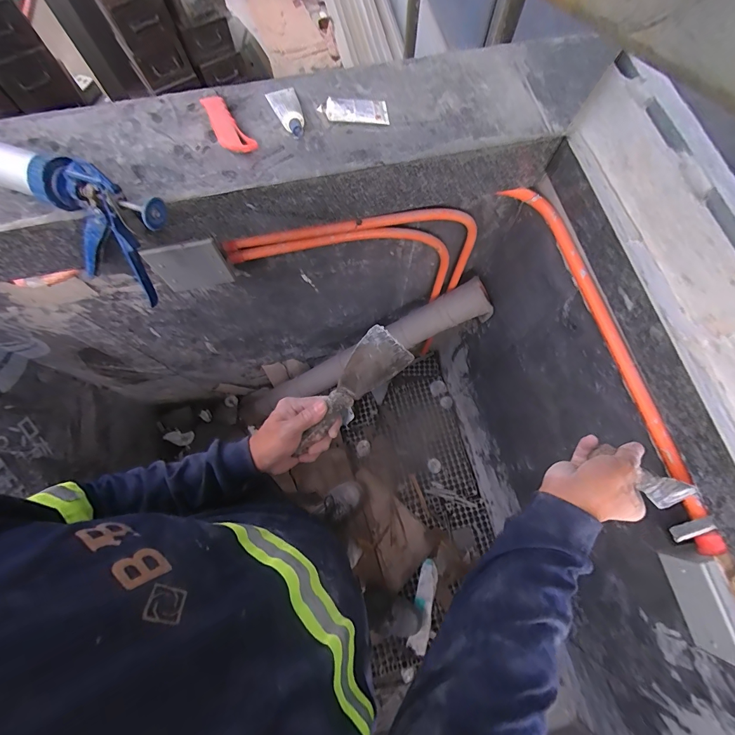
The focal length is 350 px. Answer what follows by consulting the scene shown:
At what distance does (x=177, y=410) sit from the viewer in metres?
1.517

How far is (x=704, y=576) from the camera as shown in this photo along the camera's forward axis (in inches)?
16.97

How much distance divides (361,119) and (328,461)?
1.251 metres

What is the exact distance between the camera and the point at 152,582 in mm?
220

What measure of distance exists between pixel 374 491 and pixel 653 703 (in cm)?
96.9

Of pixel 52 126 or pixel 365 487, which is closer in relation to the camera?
pixel 52 126

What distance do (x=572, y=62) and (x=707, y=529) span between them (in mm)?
739

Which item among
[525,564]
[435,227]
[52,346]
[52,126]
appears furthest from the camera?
[52,346]

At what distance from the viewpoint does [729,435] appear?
419 mm

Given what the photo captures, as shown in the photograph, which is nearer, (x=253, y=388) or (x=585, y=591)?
(x=585, y=591)

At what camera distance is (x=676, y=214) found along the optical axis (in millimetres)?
521

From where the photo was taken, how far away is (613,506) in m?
0.348

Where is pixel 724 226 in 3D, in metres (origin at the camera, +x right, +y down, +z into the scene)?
(0.521, -0.205, 0.515)

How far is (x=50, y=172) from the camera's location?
1.420 ft

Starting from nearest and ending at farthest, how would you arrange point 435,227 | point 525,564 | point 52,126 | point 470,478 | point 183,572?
point 183,572 < point 525,564 < point 52,126 < point 435,227 < point 470,478

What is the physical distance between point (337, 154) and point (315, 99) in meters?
0.139

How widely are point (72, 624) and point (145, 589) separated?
38mm

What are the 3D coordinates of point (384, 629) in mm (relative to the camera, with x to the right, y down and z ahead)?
(57, 883, 1190)

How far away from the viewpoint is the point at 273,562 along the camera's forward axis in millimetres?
308

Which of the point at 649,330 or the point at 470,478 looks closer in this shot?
the point at 649,330

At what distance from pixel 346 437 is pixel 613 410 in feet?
3.633

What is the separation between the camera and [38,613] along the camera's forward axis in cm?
17.6

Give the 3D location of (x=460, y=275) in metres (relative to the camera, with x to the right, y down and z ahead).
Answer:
(0.251, -0.249, 0.952)
